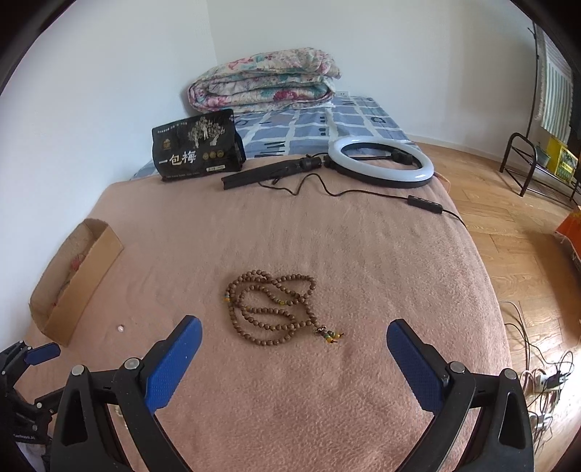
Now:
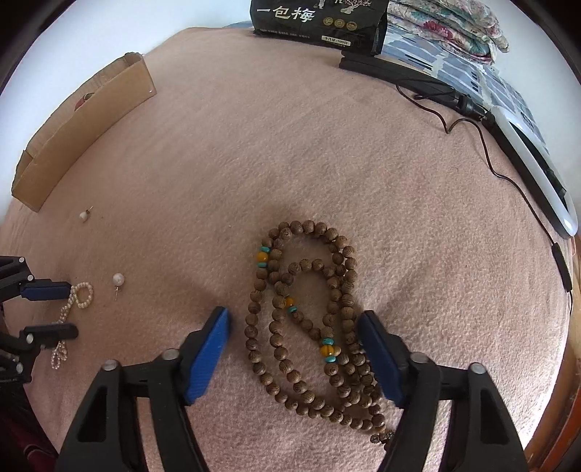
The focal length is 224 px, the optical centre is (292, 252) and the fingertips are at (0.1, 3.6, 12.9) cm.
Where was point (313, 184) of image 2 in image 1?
[235, 263]
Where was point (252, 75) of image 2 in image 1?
[180, 218]
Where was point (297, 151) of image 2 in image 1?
[222, 252]
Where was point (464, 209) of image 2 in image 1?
[314, 232]
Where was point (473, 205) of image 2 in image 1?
[320, 226]
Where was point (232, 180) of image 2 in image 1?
[200, 278]
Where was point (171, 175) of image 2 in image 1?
[169, 288]
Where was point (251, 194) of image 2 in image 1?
[211, 279]
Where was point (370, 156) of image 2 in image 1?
[256, 238]
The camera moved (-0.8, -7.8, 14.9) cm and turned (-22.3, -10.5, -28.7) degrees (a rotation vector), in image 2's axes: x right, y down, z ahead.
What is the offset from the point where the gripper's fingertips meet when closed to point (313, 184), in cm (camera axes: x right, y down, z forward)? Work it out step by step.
Match in image 1: (235, 263)
Lens distortion: too large to triangulate
Depth by eye ≈ 14.1 cm
Right of the camera = (x − centre x) × depth / focal length = (313 − 292) × 14.1 / 224 = 1.3 cm
Down from the camera = (y − centre y) × depth / focal length = (184 − 252) × 14.1 / 224 = -4.3 cm
From the fingertips = (right, down, depth) − fingertips = (1.3, -4.3, 14.1) − (0.1, 3.6, 12.9) = (1.2, -7.9, 1.2) cm
Would the fingertips close on that exact spot? no
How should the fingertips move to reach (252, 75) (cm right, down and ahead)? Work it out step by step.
Match in image 1: (180, 218)
Lens distortion: too large to triangulate
Depth by eye ≈ 20.0 cm
Right of the camera ≈ -4.7 cm
Down from the camera ≈ -20.9 cm
From the fingertips = (right, down, depth) − fingertips = (-4.7, -20.9, 20.0) − (0.1, 3.6, 12.9) = (-4.8, -24.5, 7.1) cm
Would the fingertips close on that exact spot? no
